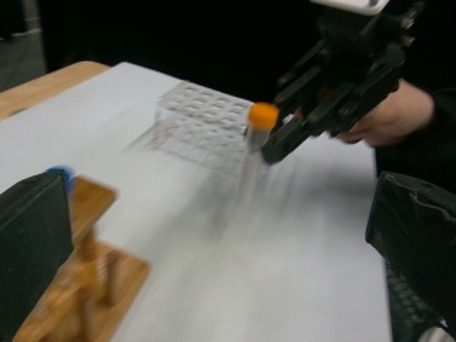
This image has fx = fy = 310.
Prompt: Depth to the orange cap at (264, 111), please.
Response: 8.9 in

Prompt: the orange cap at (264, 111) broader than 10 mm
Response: yes

